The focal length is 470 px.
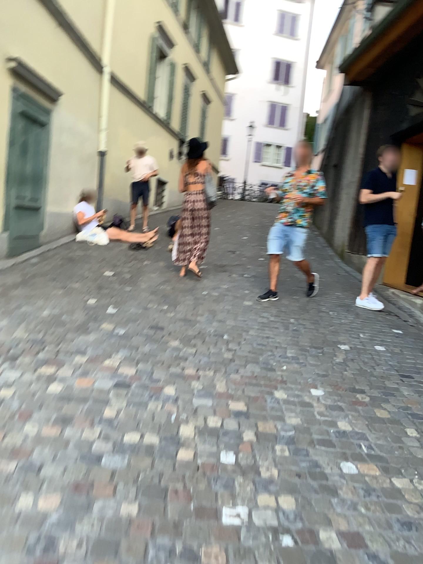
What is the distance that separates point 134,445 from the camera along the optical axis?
227 centimetres

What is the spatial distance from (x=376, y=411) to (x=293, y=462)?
896mm

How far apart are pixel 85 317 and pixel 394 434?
2.54 meters

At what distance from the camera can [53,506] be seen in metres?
1.82

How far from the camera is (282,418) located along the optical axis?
2.70 metres

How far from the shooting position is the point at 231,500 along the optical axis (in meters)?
1.97

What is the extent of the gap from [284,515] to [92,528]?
763mm

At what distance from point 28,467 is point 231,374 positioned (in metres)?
1.52

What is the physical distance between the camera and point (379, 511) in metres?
2.01

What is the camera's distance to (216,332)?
13.3 feet

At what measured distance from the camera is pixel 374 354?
12.9 ft

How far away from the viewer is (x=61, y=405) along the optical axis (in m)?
2.55

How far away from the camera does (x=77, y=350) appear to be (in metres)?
3.33

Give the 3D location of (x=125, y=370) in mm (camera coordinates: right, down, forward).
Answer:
(-560, 620, 3080)

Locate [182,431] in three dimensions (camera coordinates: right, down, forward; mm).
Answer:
(-144, 807, 2422)

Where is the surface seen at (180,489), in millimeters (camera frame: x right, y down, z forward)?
(-128, 907, 1992)

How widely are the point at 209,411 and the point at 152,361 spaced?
2.53 feet

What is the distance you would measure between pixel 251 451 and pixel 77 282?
3.02m
